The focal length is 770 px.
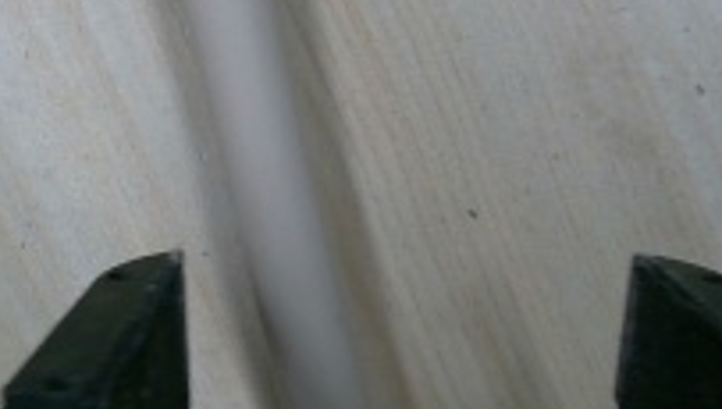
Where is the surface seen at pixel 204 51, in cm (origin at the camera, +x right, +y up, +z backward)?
(-2.6, 2.5, -13.0)

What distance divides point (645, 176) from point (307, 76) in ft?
0.195

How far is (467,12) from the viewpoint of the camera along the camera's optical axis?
0.133 meters

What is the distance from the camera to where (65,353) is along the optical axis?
72 millimetres

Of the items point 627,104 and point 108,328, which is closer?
point 108,328

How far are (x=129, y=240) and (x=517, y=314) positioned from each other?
68 millimetres

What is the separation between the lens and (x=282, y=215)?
12.5 cm

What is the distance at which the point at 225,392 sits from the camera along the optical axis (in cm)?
13.1

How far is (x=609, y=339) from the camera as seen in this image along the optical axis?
13.2 cm

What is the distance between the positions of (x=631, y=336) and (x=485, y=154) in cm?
4.5

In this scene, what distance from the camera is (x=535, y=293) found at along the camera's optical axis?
132 millimetres

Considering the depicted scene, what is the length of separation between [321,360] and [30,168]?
62 millimetres

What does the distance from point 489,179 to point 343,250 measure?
0.090ft

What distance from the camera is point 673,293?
88 mm

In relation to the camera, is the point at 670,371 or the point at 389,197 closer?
the point at 670,371

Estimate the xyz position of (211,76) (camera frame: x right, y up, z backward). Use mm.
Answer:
(-25, 21, -130)

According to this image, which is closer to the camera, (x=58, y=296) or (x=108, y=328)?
(x=108, y=328)

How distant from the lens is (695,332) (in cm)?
8.3

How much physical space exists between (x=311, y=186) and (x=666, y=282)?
5.9 cm

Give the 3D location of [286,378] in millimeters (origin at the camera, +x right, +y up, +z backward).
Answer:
(-11, -27, -117)

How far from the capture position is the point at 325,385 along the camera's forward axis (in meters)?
0.113
